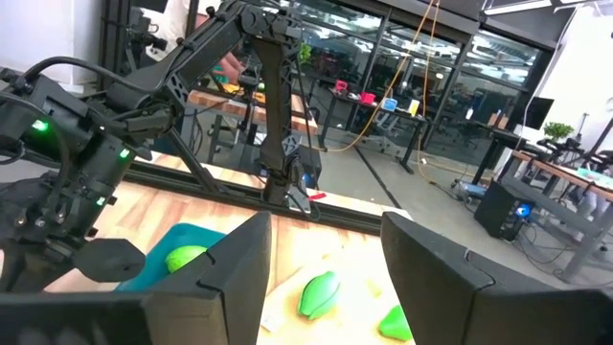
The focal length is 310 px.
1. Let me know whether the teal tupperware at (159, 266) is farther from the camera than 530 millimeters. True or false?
false
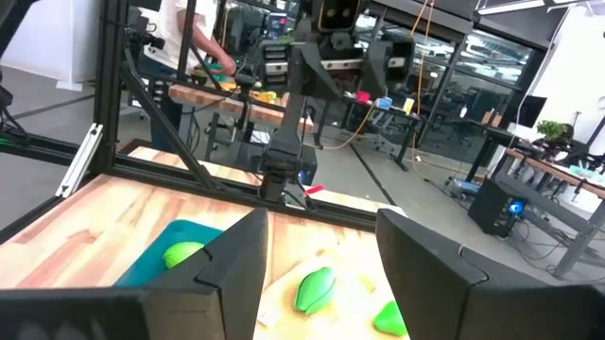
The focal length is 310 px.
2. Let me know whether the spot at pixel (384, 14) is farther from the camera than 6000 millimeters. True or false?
false
